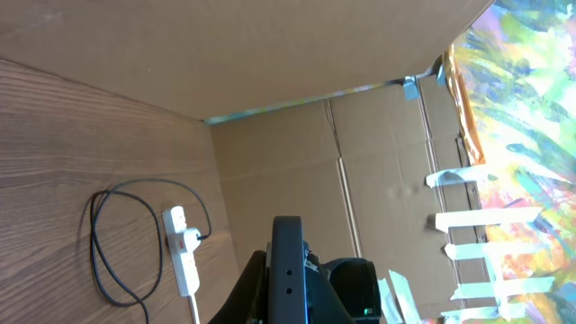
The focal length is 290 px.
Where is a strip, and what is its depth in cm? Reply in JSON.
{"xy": [510, 215], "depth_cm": 94.6}
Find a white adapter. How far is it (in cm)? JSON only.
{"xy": [183, 237], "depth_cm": 64.9}
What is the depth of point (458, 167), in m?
0.96
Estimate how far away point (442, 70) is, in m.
0.97
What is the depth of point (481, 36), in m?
0.95
